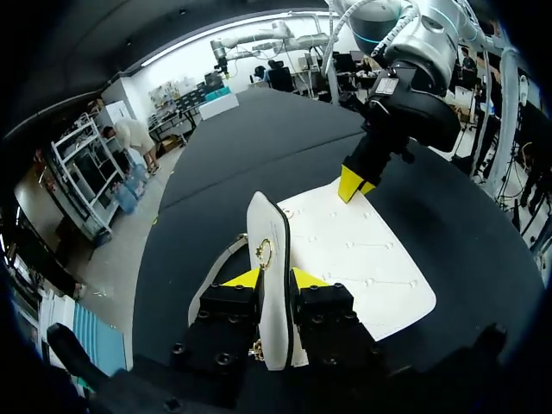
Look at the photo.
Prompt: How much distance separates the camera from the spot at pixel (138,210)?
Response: About 229.9 centimetres from the camera.

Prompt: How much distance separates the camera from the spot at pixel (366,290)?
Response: About 13.3 centimetres from the camera.

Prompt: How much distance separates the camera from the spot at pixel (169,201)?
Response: About 45.0 centimetres from the camera.

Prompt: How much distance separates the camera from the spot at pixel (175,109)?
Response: About 418.0 centimetres from the camera.

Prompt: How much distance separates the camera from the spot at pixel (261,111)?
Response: About 87.8 centimetres from the camera.

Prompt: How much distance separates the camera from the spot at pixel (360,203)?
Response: About 19.9 centimetres from the camera.

